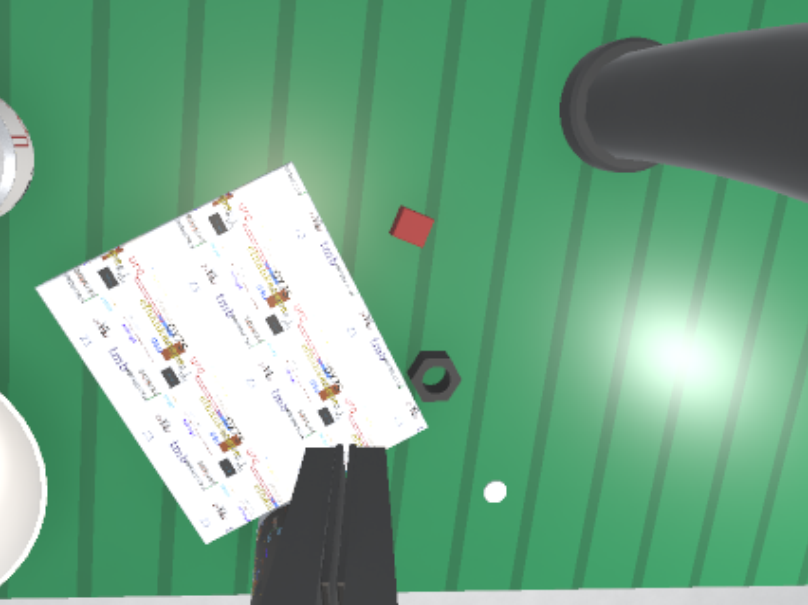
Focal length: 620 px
Would the jaws have to travel up or down in the wrist-cam image to be aimed directly at the coin? Reply in plain English.
To be aimed dead at the coin, I should move in my camera view down.
What's the fingertip-to-target distance if the target is the nut? Round it. Reply in plain English.
The separation between the fingertips and the nut measures 0.34 m.
Operator check: the block at pixel (x=412, y=226) left or right of TCP? Reply in plain English.
Relative to my fingers, the block at pixel (x=412, y=226) is on my right.
The gripper needs to line up with the box at pixel (x=236, y=349); what side-to-side move does that take? Round it. Reply in plain English.
The lateral offset of the box at pixel (x=236, y=349) from the gripper fingertips is 0.10 m left.
